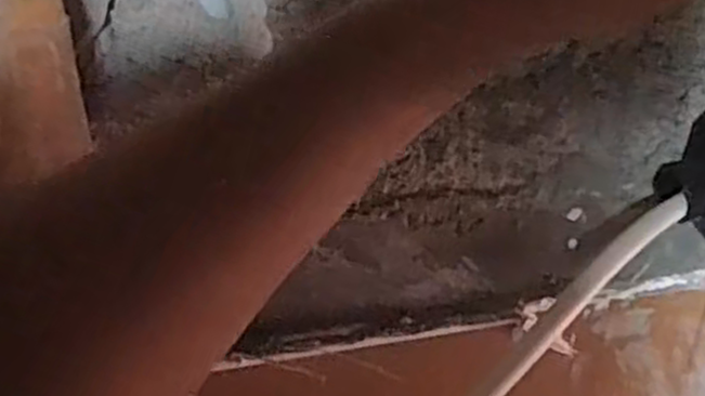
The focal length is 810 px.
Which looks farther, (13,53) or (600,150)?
(600,150)

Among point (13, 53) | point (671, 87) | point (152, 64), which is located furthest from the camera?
point (671, 87)

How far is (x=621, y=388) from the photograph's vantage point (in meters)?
0.424

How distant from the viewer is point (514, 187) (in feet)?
1.160

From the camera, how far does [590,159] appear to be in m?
0.354

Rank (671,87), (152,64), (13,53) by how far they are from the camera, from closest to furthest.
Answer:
(13,53), (152,64), (671,87)

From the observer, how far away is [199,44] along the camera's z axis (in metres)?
0.321

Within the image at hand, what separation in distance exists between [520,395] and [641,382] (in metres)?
0.066

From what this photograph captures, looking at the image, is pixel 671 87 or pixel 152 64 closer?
pixel 152 64

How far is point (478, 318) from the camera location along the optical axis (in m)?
0.379

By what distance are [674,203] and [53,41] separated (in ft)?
0.811

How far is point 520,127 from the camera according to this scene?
0.341m

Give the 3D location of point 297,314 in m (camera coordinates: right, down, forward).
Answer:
(-0.024, 0.050, 0.365)

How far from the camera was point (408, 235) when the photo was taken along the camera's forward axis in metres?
0.357

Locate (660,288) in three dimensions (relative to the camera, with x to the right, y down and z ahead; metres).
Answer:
(0.148, 0.043, 0.393)

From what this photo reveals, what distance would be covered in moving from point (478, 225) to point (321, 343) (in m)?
0.088

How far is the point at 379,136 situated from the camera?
0.219m

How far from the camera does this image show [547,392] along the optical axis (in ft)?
1.362

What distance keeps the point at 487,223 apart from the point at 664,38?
0.112 metres

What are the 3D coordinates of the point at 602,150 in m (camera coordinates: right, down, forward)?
(0.111, -0.021, 0.355)

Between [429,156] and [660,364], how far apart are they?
17.9 centimetres

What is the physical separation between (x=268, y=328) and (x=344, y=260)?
0.045 m

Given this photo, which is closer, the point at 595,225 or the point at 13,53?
the point at 13,53
